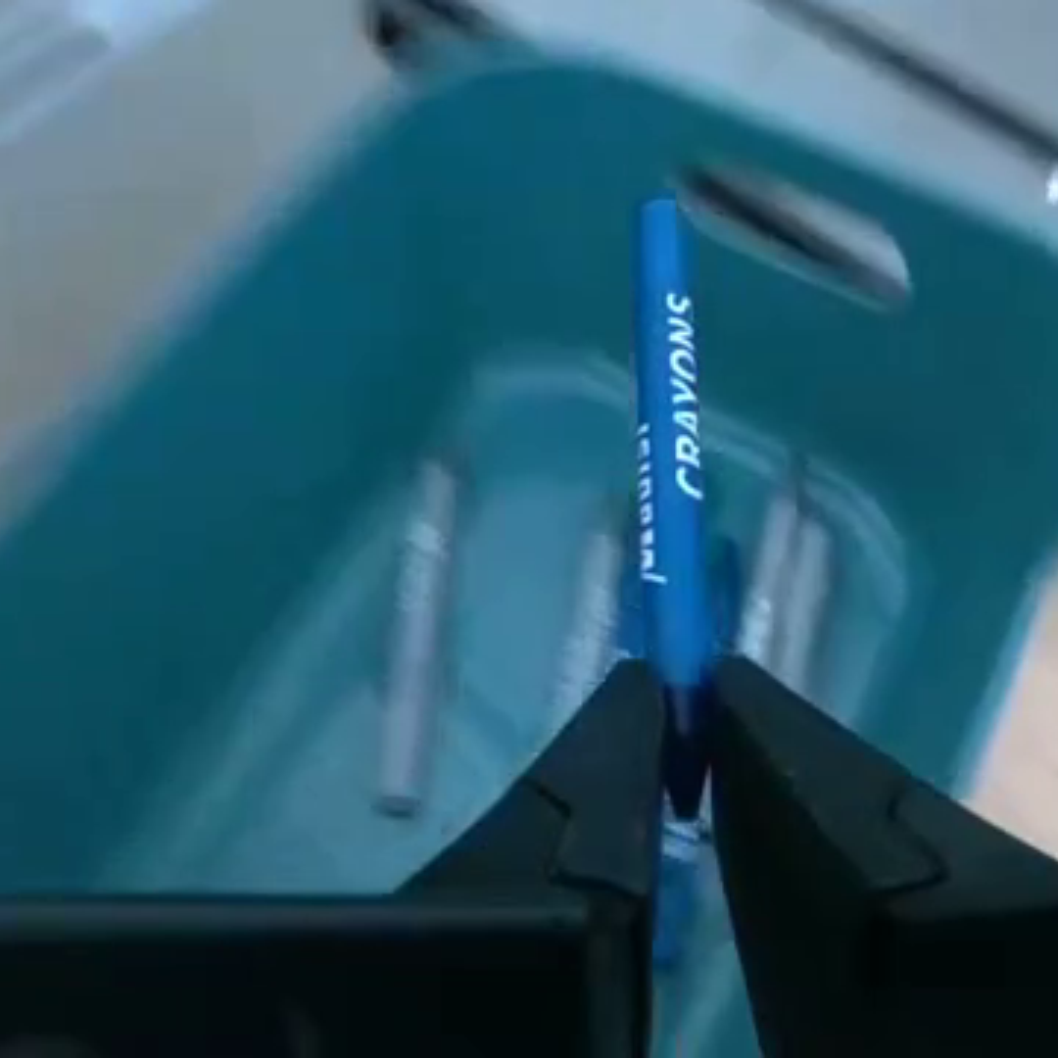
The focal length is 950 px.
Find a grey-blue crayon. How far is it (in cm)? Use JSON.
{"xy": [421, 603], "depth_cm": 20.5}
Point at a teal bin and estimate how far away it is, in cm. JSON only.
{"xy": [95, 736], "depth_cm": 16.0}
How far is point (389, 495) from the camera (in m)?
0.214
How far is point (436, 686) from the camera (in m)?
0.201
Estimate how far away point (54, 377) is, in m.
0.207
